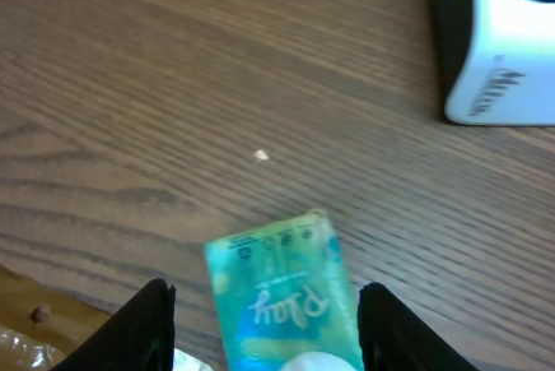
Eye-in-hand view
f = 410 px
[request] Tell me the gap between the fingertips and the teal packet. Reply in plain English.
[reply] The teal packet sits 5.8cm from the gripper's fingertips.
